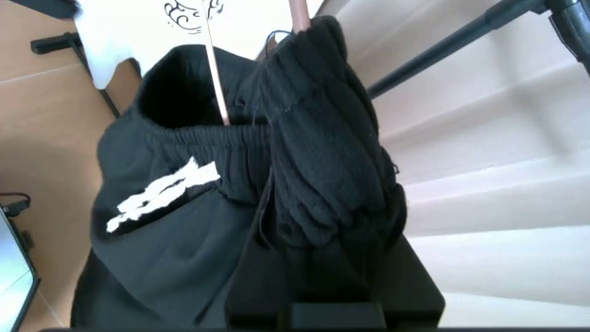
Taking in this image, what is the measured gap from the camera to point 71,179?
1031 mm

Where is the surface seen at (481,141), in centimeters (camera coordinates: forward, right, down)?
(60.7, 37.2, -4.9)

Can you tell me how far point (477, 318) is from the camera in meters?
0.806

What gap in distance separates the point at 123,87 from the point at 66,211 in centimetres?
52.1

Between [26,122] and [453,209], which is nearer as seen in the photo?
[453,209]

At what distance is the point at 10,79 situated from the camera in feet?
3.317

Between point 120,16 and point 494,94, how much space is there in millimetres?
797

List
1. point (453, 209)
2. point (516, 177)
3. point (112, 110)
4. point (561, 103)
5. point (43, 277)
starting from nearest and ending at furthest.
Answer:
point (561, 103) → point (516, 177) → point (453, 209) → point (43, 277) → point (112, 110)

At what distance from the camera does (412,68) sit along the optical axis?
1.147 ft

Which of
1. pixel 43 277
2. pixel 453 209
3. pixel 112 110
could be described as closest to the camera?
pixel 453 209

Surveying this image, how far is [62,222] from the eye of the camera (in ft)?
3.229

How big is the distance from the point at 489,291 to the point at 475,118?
437 millimetres

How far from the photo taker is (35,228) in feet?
3.083

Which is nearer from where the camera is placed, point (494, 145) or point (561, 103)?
point (561, 103)

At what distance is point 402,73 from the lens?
36.1 cm

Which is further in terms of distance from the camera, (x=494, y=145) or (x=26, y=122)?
(x=26, y=122)

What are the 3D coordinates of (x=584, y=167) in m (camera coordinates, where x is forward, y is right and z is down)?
(0.488, 0.466, 0.003)

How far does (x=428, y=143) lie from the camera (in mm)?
706

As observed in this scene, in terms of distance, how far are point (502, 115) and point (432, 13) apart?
0.750ft

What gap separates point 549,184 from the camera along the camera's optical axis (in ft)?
1.761

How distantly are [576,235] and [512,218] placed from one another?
98 millimetres

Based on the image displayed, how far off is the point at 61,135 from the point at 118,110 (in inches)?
8.35

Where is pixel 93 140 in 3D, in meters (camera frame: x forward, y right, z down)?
(1.103, -0.745, -0.094)
